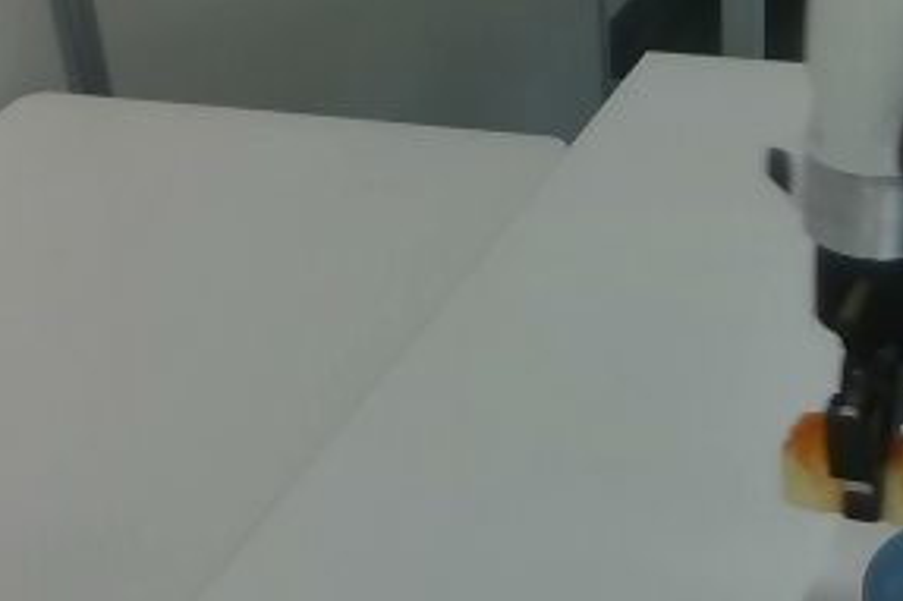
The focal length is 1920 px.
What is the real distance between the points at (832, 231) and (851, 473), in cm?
14.4
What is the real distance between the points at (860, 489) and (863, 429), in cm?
7.3
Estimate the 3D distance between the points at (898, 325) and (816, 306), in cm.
4.9
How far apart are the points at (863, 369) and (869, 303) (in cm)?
4.2
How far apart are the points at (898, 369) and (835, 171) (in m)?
0.132
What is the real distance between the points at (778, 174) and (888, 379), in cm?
12.9
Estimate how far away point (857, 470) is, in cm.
107.4
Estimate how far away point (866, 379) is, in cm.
104.8
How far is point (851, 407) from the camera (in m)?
1.038
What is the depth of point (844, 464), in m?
1.077
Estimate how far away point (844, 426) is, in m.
1.042
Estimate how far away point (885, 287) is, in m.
1.016
